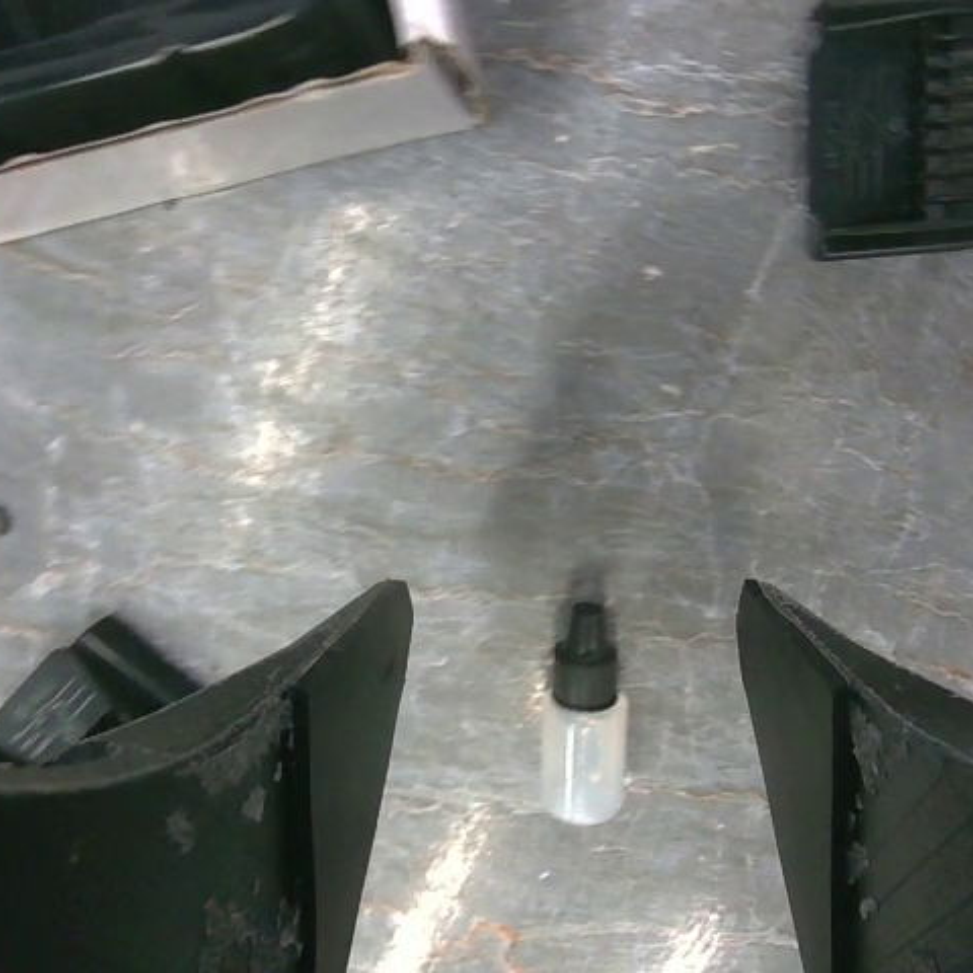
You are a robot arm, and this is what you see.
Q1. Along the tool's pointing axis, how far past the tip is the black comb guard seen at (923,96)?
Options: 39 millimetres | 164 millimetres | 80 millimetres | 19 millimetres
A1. 80 millimetres

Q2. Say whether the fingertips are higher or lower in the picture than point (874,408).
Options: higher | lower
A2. lower

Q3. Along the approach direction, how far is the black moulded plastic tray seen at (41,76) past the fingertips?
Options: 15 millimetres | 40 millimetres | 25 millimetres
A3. 40 millimetres

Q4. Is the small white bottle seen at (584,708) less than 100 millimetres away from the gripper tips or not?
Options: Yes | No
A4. Yes

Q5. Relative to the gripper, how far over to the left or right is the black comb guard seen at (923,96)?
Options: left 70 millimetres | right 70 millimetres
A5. right 70 millimetres

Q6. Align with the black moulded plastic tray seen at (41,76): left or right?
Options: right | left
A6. left

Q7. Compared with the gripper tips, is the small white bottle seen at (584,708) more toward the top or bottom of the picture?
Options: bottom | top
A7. bottom

